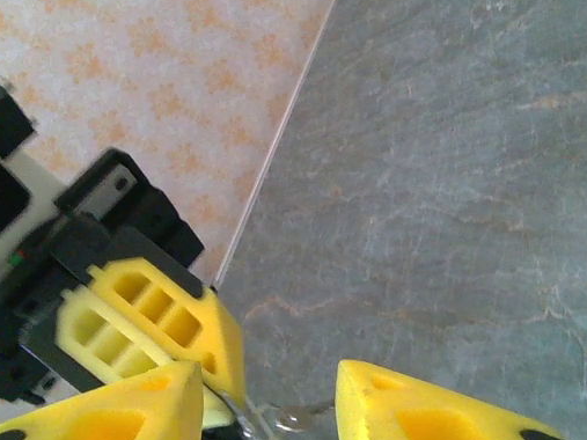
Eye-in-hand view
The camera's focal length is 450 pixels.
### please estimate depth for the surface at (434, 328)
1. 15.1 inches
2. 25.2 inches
1.

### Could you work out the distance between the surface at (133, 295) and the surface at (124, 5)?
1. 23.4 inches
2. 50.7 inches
1.

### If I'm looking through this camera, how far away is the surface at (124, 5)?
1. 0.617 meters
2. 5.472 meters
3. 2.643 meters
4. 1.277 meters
1.

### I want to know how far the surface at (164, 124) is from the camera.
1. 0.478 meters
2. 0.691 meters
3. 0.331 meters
2.

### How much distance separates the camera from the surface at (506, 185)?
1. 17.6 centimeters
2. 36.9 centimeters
2.

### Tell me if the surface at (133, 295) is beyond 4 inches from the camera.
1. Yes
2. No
1.

